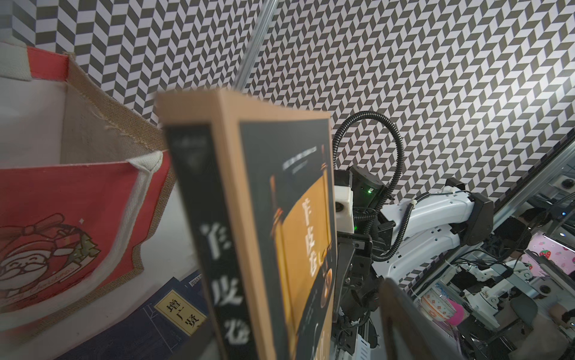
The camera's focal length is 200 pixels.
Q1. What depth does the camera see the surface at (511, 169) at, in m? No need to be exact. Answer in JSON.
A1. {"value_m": 0.63}

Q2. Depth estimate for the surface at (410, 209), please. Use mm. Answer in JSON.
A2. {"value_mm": 381}

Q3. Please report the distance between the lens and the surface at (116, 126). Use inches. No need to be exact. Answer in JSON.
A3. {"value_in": 11}

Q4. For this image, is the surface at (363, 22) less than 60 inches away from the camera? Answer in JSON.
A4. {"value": true}

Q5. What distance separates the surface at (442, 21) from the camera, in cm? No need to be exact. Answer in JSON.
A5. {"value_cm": 60}

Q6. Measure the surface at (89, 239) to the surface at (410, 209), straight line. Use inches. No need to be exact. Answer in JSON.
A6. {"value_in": 18}

